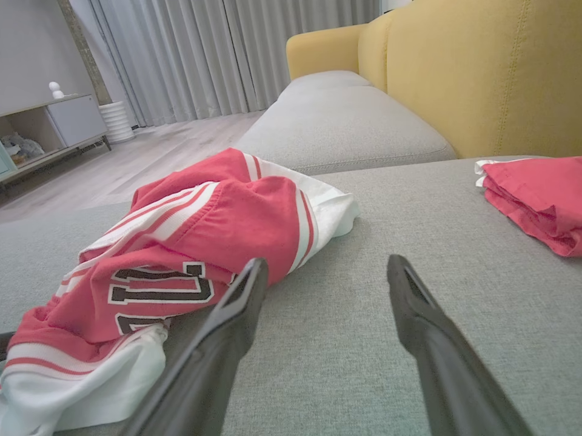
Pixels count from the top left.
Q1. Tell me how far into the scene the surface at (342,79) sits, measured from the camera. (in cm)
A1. About 188 cm.

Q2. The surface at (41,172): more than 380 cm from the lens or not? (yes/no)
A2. No.

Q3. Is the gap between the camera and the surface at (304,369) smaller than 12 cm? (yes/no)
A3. No.

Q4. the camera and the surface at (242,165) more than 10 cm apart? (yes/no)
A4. Yes.

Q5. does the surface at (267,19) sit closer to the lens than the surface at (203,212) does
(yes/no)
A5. No.

